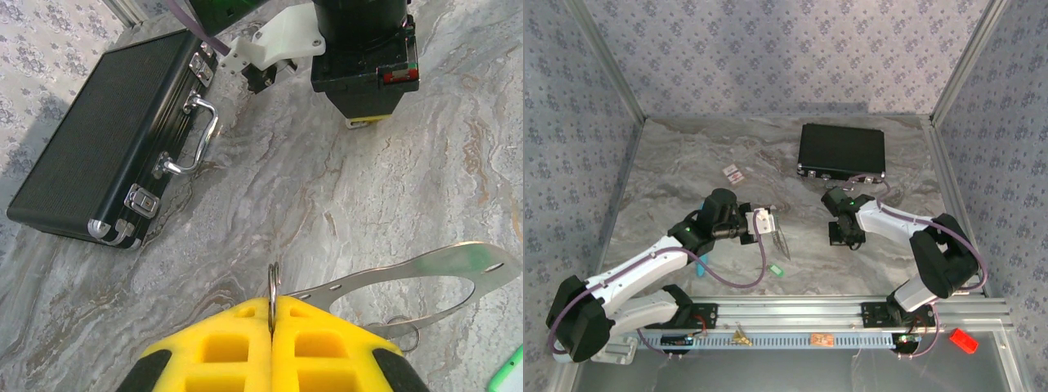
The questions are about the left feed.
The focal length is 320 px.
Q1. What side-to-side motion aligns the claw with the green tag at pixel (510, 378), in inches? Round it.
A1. From here, 5 in right.

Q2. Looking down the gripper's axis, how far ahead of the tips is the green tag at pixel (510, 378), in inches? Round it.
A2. It's 2 in.

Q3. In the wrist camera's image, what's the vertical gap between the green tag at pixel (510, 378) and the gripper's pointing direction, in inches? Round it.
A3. Roughly 4 in down.

